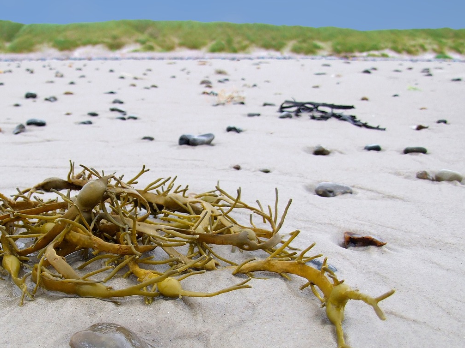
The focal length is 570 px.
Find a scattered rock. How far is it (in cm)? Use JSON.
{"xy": [361, 240], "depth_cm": 45.0}
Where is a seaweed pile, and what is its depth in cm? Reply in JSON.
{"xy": [135, 240], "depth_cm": 38.3}
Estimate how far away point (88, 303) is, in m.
0.362
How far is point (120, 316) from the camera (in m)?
0.352
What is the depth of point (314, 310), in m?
0.355
